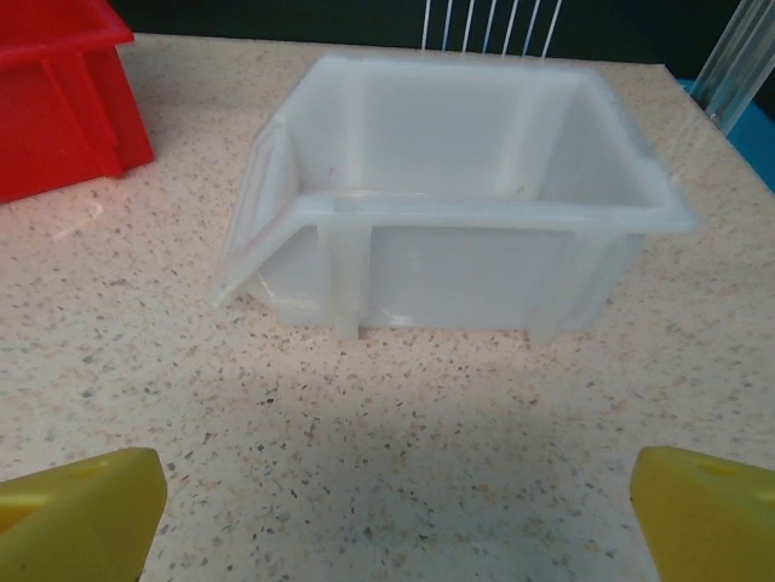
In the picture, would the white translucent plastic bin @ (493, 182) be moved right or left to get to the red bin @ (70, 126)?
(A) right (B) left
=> B
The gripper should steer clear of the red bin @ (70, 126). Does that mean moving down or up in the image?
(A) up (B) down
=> B
